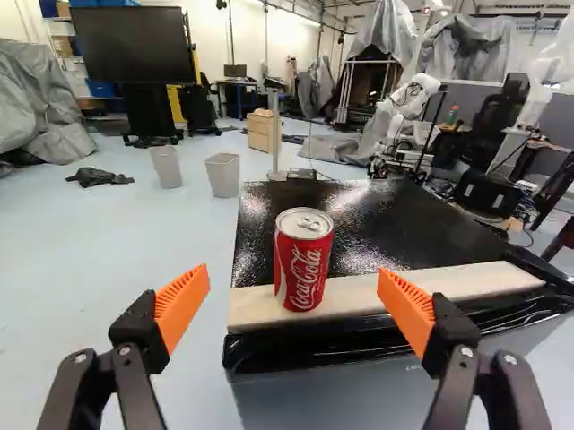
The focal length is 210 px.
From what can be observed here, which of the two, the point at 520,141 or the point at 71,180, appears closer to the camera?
the point at 520,141

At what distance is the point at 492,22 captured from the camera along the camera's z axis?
2.62 m

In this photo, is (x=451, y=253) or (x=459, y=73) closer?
(x=451, y=253)

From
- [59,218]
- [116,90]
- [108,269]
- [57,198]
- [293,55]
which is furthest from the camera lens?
[293,55]

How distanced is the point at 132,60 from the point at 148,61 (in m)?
0.23

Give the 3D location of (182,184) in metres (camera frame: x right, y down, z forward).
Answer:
(-1.290, -0.465, 2.424)

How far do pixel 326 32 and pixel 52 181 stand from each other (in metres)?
8.41

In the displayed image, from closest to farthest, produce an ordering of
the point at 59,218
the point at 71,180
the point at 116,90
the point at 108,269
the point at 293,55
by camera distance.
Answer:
the point at 108,269 < the point at 59,218 < the point at 71,180 < the point at 116,90 < the point at 293,55

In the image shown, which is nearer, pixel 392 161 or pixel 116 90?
pixel 392 161

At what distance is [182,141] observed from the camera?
4139 mm

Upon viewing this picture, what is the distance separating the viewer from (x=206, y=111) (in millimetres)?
4388

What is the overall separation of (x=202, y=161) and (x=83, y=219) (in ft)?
5.53

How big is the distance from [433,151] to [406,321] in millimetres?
2631

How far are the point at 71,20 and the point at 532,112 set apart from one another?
17.833 feet

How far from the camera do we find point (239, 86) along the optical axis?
5830 millimetres

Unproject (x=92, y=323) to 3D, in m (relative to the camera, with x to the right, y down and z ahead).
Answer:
(-0.974, 0.474, 1.000)

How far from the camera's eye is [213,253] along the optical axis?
1.48 meters

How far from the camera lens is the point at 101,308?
3.521 ft

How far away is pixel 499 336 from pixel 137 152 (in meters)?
4.36

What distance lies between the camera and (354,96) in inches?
194.24

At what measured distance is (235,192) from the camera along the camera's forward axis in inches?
87.48

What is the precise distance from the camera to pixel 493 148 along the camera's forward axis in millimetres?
1957

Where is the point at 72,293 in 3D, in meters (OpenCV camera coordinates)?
(-1.221, 0.373, 1.133)
